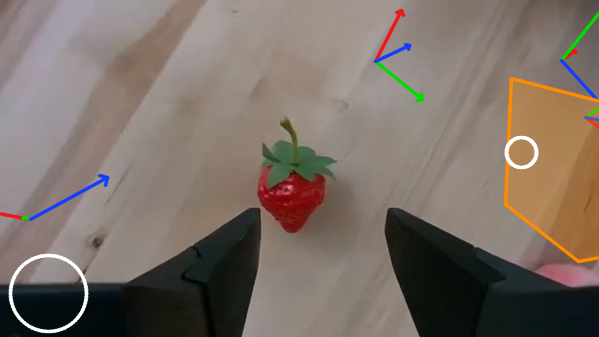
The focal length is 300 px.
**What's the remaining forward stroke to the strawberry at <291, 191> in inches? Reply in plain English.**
The approach depth from the fingertips to the strawberry at <291, 191> is about 1.0 inches.

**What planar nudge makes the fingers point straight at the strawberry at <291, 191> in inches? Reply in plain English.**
Relative to where the gripper currently aims, the strawberry at <291, 191> lies 0.6 inches left and 0.1 inches up.

